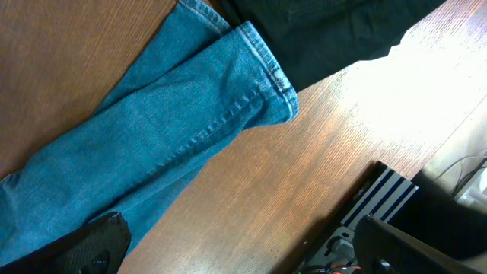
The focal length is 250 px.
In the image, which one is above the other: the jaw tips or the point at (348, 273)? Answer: the jaw tips
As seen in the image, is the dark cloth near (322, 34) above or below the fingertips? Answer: above
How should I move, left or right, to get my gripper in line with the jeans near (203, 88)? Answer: left
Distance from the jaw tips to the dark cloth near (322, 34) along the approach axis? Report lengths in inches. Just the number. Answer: 8
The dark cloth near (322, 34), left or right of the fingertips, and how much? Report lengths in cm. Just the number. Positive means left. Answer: -9
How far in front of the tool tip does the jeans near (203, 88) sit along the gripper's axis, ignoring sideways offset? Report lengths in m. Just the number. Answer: 0.22
